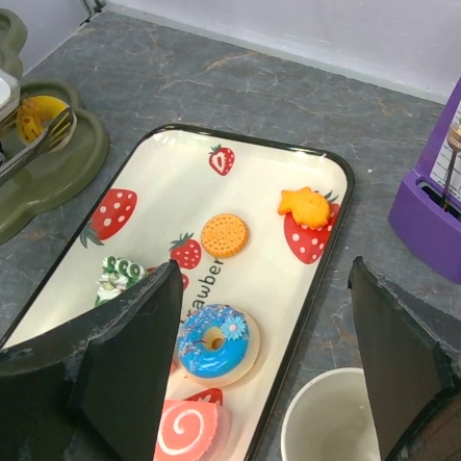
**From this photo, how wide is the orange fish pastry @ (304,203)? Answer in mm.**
38

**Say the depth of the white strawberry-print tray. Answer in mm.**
513

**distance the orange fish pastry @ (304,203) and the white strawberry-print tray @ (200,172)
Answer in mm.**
137

